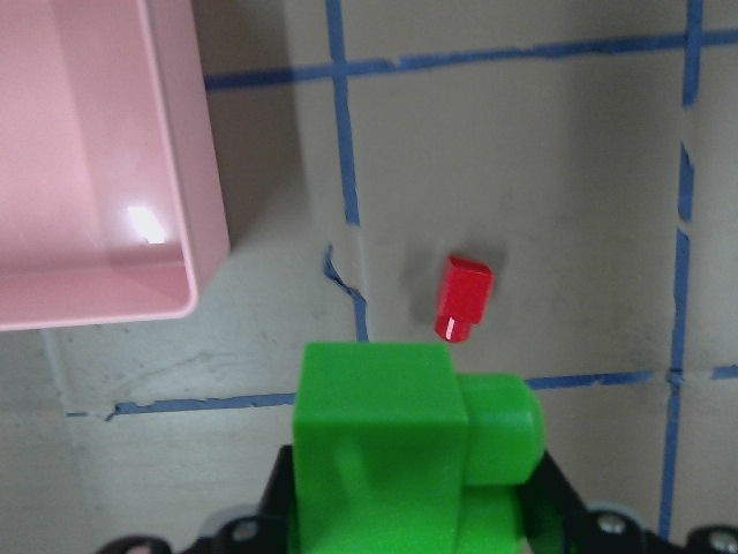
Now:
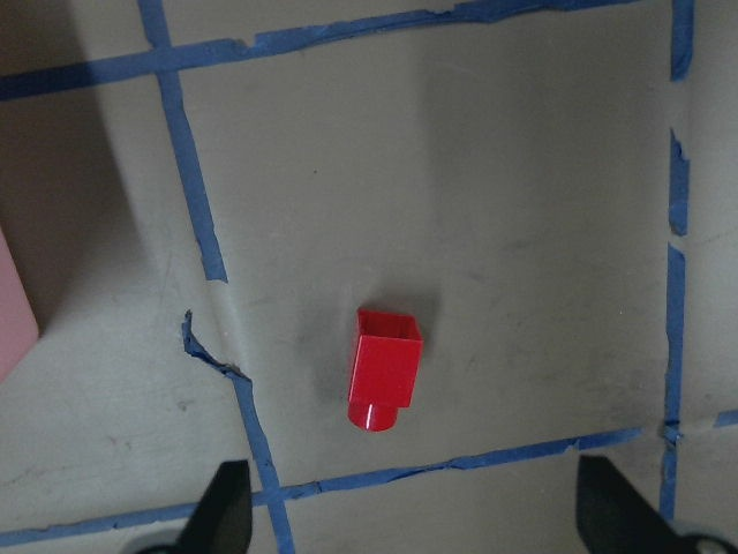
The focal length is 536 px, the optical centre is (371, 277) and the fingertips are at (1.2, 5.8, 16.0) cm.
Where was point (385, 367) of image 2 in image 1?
[464, 289]
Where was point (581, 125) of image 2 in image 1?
[617, 135]
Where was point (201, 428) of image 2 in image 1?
[326, 334]
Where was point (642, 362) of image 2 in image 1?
[655, 319]
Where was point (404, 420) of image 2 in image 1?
[473, 341]
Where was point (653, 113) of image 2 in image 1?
[669, 130]
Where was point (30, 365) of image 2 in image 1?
[218, 276]
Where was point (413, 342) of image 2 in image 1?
[486, 275]
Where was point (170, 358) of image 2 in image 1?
[313, 279]
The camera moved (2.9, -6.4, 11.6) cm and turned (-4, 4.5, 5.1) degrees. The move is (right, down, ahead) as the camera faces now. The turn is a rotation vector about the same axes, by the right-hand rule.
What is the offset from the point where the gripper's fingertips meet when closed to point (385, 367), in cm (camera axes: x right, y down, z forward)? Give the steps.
In image 1: (464, 289)
Lens distortion: small
Corrected for the turn = (464, 289) rotated by (4, -4.5, -5.1) degrees = (420, 245)
Shift in y = 245 − 367 = -122 px
Pixels from centre = 245 − 277 = -32 px
Depth = (focal length × move down − pixels from centre × move ahead) / shift = (536 × (-6.4) − (-32) × 11.6) / (-122) = (-3430.4 − (-371.2)) / (-122) = -3059.2 / (-122) = 25.1 cm
Right of the camera = (x − centre x) × depth / focal length = (385 − 371) × 25.1 / 536 = 0.7 cm
Down from the camera = (y − centre y) × depth / focal length = (367 − 277) × 25.1 / 536 = 4.2 cm
Offset = (right, down, depth) − fingertips = (0.7, 4.2, 25.1) − (1.2, 5.8, 16.0) = (-0.5, -1.6, 9.1) cm
Is that point where the fingertips would close? no
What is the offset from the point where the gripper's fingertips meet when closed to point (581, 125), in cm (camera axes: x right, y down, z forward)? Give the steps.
In image 1: (617, 135)
Lens distortion: small
Corrected for the turn = (617, 135) rotated by (4, -4.5, -5.1) degrees = (558, 80)
Shift in y = 80 − 125 = -45 px
Pixels from centre = 80 − 277 = -197 px
Depth = (focal length × move down − pixels from centre × move ahead) / shift = (536 × (-6.4) − (-197) × 11.6) / (-45) = (-3430.4 − (-2285.2)) / (-45) = -1145.2 / (-45) = 25.4 cm
Right of the camera = (x − centre x) × depth / focal length = (581 − 371) × 25.4 / 536 = 10.0 cm
Down from the camera = (y − centre y) × depth / focal length = (125 − 277) × 25.4 / 536 = -7.2 cm
Offset = (right, down, depth) − fingertips = (10.0, -7.2, 25.4) − (1.2, 5.8, 16.0) = (8.8, -13.0, 9.4) cm
Is that point where the fingertips would close? no
